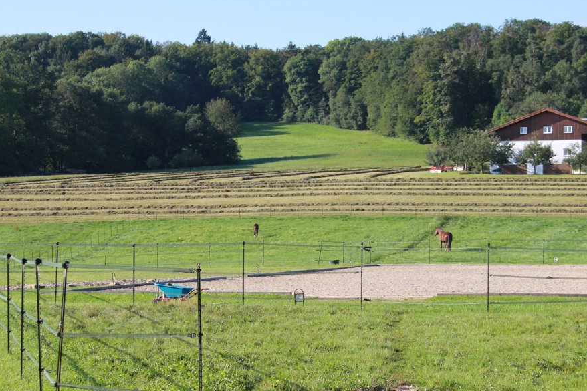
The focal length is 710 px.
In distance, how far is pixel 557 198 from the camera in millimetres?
53282

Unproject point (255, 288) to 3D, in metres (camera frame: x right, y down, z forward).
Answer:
(-1.39, 3.38, 25.83)

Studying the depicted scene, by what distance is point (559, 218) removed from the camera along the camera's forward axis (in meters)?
45.6

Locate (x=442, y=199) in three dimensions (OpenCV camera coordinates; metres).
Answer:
(11.46, 0.31, 54.18)

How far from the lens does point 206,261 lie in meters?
36.7

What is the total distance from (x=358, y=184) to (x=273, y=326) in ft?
158

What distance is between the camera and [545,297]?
2190cm

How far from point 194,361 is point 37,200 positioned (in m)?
50.8

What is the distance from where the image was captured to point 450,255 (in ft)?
120

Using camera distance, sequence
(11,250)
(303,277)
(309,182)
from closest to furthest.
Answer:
(303,277) < (11,250) < (309,182)

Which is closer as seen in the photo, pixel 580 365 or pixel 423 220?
pixel 580 365

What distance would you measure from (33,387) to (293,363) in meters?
4.44

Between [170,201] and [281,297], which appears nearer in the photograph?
[281,297]

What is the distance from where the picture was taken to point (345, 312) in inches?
739

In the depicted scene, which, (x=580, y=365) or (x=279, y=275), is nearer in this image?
(x=580, y=365)

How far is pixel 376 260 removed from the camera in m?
35.9

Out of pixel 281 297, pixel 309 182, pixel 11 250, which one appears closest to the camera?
pixel 281 297

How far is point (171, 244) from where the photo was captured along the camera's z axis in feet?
125

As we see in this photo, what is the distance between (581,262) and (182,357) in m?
26.4

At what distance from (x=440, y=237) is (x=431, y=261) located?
4527 mm

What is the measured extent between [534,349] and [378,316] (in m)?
4.89

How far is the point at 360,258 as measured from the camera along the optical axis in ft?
121

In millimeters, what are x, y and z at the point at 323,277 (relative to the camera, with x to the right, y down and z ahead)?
(1225, 3356, 29142)
